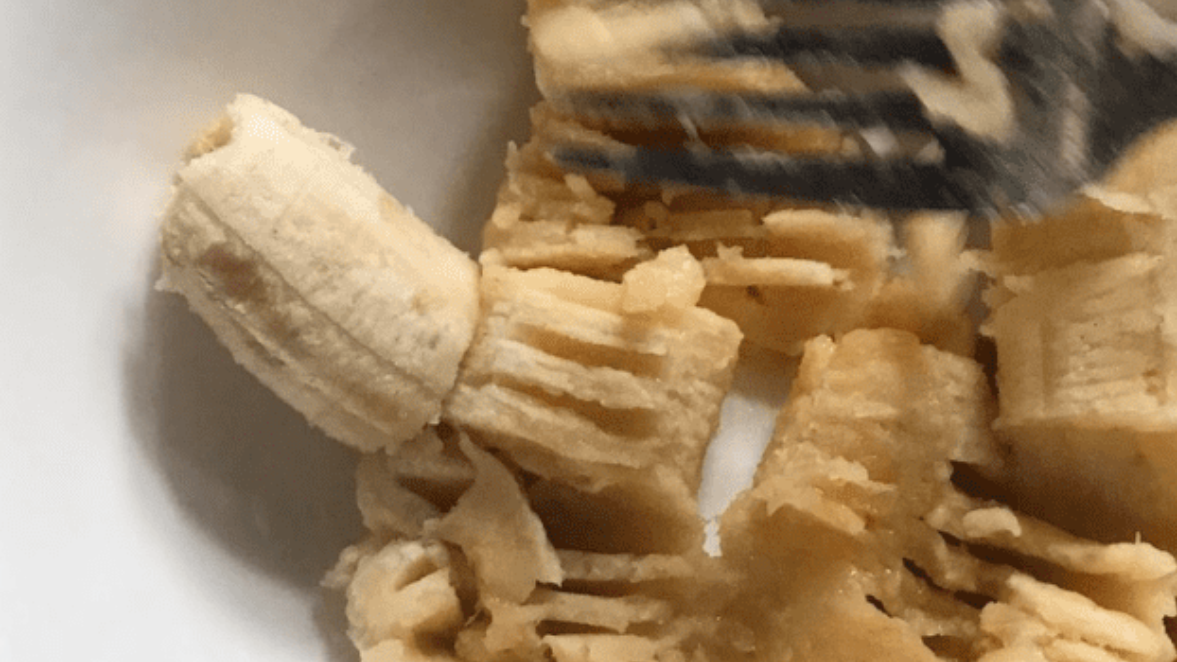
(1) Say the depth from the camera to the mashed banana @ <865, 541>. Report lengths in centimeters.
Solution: 28.4cm.
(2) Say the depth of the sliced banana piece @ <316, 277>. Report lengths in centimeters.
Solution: 27.0cm.
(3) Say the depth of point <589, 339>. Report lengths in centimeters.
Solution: 27.9cm.
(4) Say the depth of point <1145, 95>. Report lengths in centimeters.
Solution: 25.4cm.
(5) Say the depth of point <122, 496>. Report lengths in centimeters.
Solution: 27.0cm.
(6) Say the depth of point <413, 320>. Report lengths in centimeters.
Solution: 27.4cm.
